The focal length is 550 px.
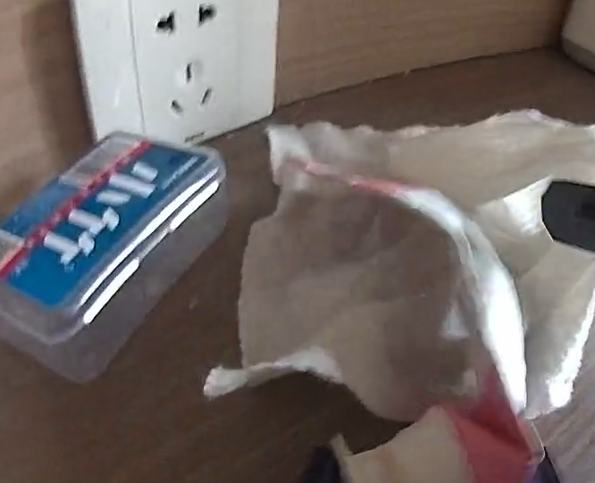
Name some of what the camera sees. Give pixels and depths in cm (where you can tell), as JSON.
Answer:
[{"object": "wall socket", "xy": [179, 39], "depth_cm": 20.5}, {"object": "clear box", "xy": [99, 252]}]

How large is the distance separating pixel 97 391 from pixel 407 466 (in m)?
0.10

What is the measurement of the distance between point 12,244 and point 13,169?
0.215 feet

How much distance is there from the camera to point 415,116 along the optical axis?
0.26 meters

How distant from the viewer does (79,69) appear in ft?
0.63

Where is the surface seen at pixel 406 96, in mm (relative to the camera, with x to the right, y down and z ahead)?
(53, -76, 275)

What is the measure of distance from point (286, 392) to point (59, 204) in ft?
0.30

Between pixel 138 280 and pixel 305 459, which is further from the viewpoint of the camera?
pixel 138 280

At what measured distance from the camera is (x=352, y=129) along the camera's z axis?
234 millimetres

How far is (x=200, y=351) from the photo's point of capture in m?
0.16

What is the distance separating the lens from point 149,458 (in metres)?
0.14

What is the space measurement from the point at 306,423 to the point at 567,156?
0.390 feet

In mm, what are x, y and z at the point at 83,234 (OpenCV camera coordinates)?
(-63, -4, 153)

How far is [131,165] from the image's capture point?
7.00 inches

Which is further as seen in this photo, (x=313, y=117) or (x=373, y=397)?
(x=313, y=117)

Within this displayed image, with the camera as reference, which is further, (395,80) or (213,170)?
(395,80)

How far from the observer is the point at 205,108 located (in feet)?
0.76

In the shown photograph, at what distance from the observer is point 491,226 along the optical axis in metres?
0.17
